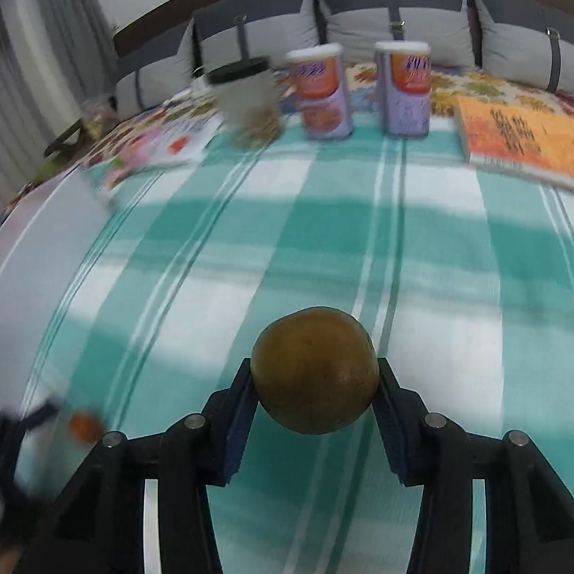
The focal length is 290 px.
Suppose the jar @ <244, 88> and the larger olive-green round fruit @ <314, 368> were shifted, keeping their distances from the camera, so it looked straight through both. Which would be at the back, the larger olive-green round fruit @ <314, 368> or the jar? the jar
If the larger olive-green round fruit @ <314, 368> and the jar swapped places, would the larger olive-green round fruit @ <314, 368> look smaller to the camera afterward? yes
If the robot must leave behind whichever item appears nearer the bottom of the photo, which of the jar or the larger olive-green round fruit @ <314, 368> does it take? the jar
